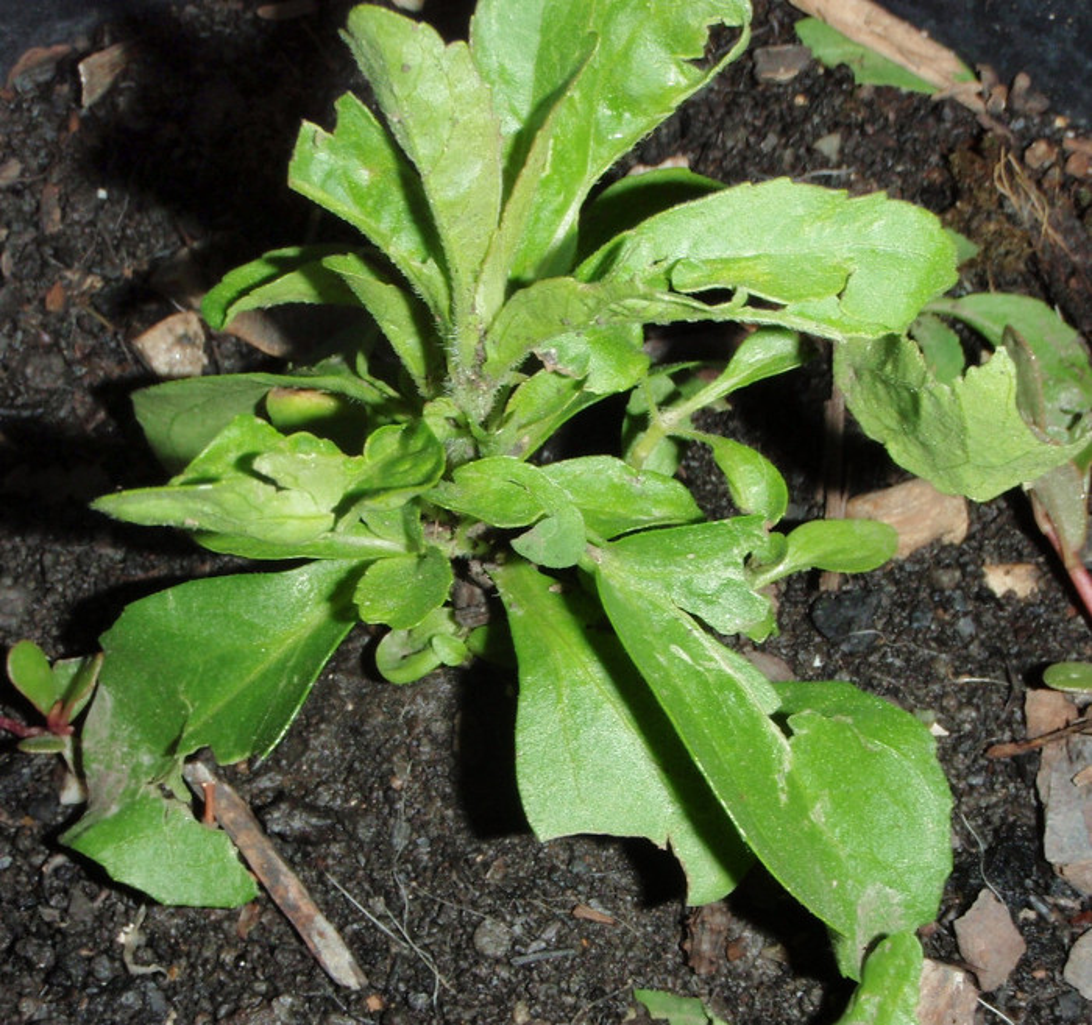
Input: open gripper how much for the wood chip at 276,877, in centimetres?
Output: Best guess: 0.3 cm.
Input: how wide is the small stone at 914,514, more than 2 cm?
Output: no
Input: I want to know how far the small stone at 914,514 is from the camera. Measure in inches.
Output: Roughly 8.9 in from the viewpoint.
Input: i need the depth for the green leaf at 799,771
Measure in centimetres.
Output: Its depth is about 18.5 cm.
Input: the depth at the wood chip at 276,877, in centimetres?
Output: Around 21.1 cm.
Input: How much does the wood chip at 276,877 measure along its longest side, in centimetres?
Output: close to 3.3 cm
